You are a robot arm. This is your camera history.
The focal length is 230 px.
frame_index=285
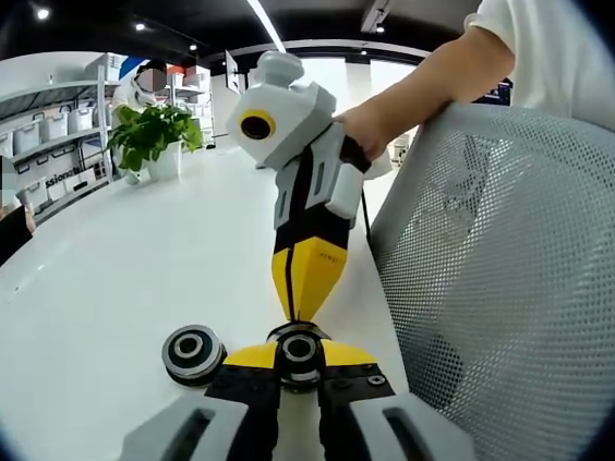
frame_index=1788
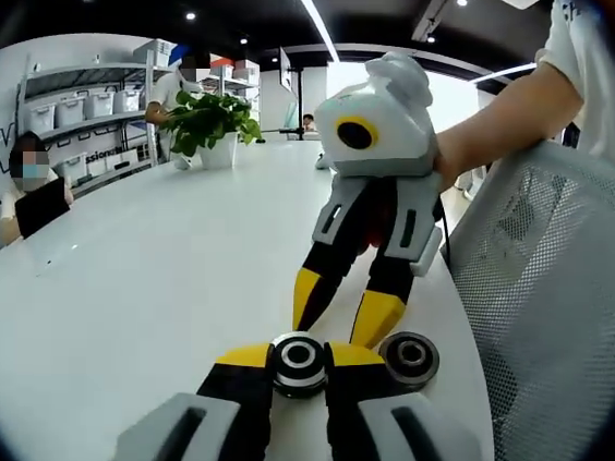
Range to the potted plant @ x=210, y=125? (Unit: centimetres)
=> 65.2cm.
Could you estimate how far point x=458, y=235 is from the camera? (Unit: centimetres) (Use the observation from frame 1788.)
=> 25.0cm.
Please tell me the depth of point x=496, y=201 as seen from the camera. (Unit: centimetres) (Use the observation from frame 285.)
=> 13.6cm.
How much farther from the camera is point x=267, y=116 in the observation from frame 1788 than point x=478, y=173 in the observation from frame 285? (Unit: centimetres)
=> 501.5cm.
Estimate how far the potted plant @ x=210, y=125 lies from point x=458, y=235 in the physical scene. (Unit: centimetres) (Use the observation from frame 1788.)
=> 73.7cm.
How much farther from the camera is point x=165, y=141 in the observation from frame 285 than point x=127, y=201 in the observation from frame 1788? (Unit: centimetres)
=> 13.9cm.
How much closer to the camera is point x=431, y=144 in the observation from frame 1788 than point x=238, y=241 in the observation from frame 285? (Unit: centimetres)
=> 14.9cm.
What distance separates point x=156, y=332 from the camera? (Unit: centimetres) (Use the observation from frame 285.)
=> 14.3cm.
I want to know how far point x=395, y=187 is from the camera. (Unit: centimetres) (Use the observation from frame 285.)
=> 26.4cm.
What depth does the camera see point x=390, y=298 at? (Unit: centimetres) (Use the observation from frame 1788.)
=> 12.0cm.
